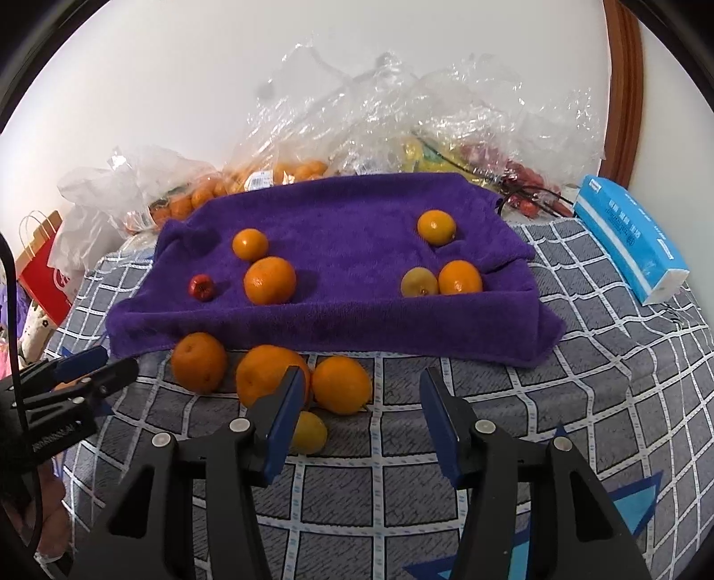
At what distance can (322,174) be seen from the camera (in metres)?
0.348

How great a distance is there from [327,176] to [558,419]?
356 millimetres

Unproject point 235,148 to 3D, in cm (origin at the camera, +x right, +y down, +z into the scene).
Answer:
(-19.7, -24.3, 34.6)

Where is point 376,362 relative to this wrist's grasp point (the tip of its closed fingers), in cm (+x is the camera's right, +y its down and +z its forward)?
(0.8, 0.0, 4.2)

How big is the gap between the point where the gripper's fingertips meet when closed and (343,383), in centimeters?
1.5

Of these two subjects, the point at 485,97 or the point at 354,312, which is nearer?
the point at 354,312

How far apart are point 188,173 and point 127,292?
202 millimetres

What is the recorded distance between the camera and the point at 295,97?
296 mm

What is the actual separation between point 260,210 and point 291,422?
28.9 cm

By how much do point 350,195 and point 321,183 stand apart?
38 mm

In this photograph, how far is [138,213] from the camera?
0.306 metres

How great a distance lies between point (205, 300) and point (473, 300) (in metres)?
0.215

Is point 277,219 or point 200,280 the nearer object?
point 200,280

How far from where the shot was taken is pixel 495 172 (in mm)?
284

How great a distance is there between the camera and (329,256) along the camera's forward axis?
247 millimetres

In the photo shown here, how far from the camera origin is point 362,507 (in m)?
0.110

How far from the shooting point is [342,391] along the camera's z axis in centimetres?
13.7

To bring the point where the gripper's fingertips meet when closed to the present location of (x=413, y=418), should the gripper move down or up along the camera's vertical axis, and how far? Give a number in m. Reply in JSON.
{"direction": "down", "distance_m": 0.024}

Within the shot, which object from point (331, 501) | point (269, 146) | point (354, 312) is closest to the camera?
point (331, 501)

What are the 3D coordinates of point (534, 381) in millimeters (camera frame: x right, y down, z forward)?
(108, 48, 142)

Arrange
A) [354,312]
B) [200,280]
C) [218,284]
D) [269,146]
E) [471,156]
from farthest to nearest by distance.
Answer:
1. [269,146]
2. [471,156]
3. [218,284]
4. [200,280]
5. [354,312]

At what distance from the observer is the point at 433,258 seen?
0.218 metres

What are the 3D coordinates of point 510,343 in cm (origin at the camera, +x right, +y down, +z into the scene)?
(9.2, 2.4, 15.1)

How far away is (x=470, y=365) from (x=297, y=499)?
12.8 centimetres

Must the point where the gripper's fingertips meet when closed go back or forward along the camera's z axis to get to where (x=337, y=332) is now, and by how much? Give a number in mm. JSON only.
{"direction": "forward", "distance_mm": 38}

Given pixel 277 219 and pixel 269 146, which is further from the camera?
pixel 269 146

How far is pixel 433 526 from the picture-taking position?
9.9 cm
